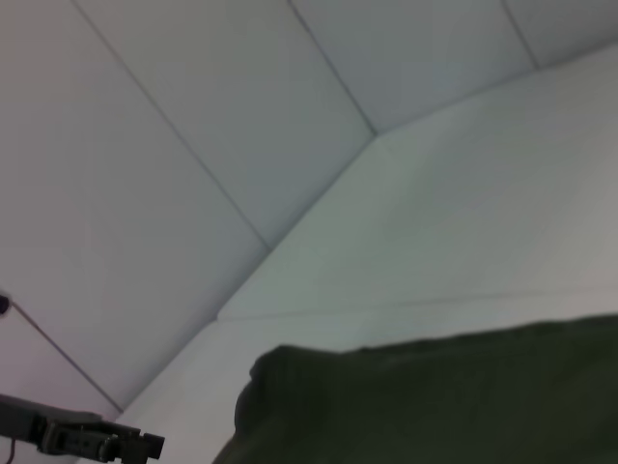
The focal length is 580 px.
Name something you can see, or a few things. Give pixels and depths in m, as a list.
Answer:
- shirt [434,396]: 0.483 m

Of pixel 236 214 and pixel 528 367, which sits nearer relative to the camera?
pixel 528 367

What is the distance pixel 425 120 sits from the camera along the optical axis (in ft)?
3.929

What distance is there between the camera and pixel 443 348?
0.527 m

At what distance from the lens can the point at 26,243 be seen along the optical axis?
34.41 inches

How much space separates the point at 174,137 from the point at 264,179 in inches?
7.71

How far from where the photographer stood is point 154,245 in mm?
998

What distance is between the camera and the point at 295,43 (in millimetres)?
1228

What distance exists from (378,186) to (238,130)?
0.980 ft

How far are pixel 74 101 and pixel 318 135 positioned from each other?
0.495 metres

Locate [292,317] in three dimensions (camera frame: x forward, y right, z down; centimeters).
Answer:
(79.7, -3.0, 11.3)

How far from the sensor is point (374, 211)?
0.949 meters

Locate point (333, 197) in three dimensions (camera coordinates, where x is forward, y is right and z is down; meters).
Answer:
(1.148, 0.038, -0.073)

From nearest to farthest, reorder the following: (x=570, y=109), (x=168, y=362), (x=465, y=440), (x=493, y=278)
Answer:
(x=465, y=440) → (x=493, y=278) → (x=570, y=109) → (x=168, y=362)

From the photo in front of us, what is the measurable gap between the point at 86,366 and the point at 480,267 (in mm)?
621

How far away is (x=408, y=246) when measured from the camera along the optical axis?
2.481ft

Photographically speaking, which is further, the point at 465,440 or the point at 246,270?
the point at 246,270

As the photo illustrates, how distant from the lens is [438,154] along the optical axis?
0.984m
